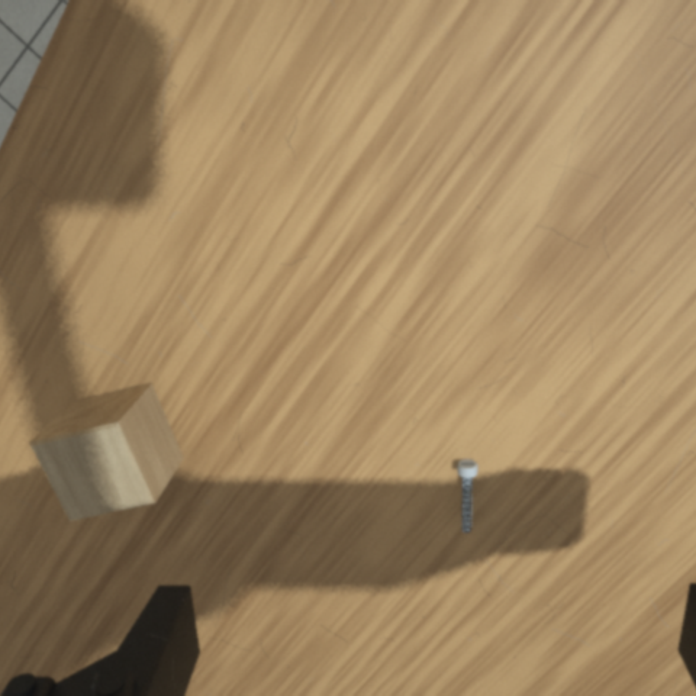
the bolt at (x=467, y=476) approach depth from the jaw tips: 5.3 cm.
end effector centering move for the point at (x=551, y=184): 2.9 cm right, 8.3 cm up.
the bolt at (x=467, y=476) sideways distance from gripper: 1.0 cm right.
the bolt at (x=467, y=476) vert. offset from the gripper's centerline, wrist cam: 0.2 cm up.
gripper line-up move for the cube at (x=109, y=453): 8.2 cm left, 1.9 cm up.
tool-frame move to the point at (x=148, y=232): 7.3 cm left, 7.0 cm up, 6.1 cm forward.
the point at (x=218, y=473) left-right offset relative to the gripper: 6.3 cm left.
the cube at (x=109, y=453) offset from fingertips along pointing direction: 3.7 cm.
